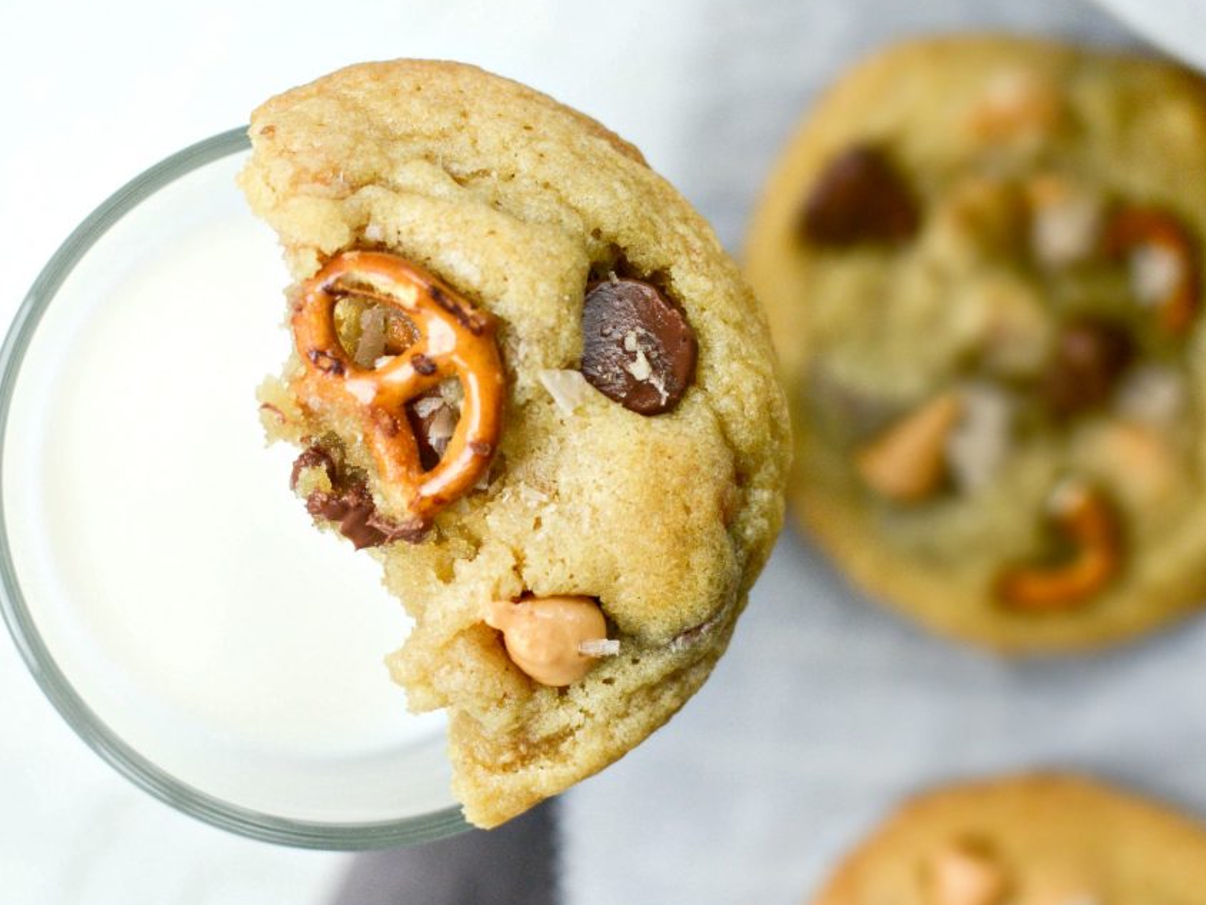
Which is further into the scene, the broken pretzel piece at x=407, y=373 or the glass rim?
The glass rim.
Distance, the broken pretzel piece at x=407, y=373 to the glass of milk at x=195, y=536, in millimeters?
65 millimetres.
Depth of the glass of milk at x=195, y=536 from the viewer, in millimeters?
374 millimetres.
